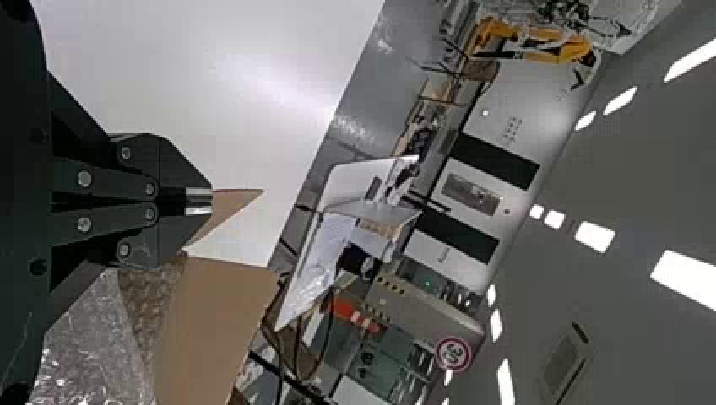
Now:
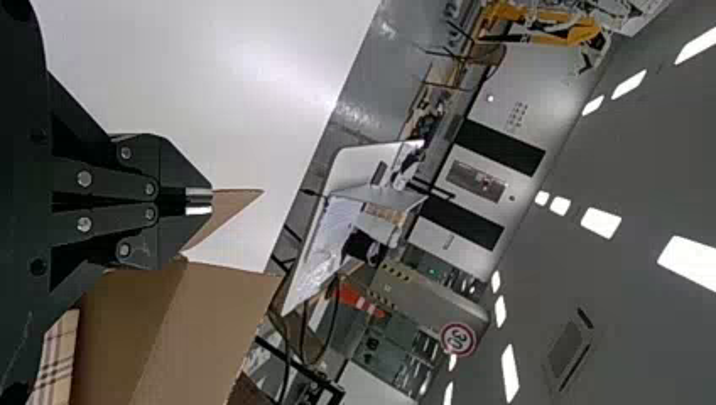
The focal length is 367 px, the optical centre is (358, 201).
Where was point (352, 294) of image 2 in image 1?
[346, 308]
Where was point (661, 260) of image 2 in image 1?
[654, 275]
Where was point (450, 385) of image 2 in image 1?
[445, 401]
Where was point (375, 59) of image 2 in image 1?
[371, 75]
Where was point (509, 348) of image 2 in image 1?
[504, 363]
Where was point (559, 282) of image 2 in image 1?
[554, 296]
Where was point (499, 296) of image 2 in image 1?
[494, 309]
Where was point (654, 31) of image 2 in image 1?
[643, 49]
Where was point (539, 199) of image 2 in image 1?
[534, 213]
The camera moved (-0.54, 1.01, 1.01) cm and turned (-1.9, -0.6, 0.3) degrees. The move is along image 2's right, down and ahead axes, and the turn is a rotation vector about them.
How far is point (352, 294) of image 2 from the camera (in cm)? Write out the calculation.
In image 1: (346, 308)
Lens distortion: small
With the camera's turn undone = (346, 308) rotated by (1.9, 0.6, -0.3) degrees = (350, 295)
Disparity in x = 350 - 352 = -2 px, too small to triangulate
Depth by eye: about 490.6 cm
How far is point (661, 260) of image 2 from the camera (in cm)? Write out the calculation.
In image 1: (654, 275)
Lens distortion: small
With the camera's turn undone = (654, 275) rotated by (1.9, 0.6, -0.3) degrees = (659, 261)
Disparity in x = 659 - 661 = -2 px, too small to triangulate
Depth by eye: about 297.0 cm
